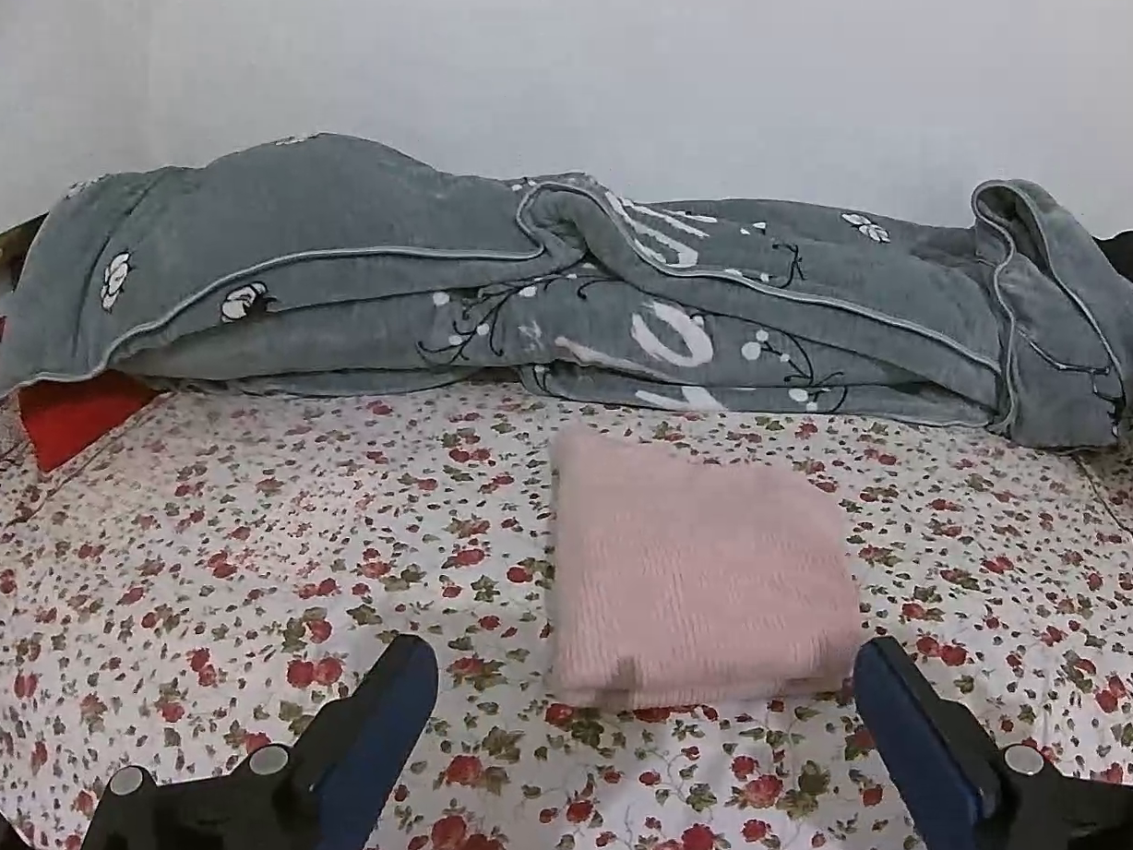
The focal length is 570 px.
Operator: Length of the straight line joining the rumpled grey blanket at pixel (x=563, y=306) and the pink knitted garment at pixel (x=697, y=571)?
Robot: 373 mm
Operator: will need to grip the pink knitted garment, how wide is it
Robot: 188 mm
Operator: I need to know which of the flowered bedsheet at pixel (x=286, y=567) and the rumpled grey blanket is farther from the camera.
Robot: the rumpled grey blanket
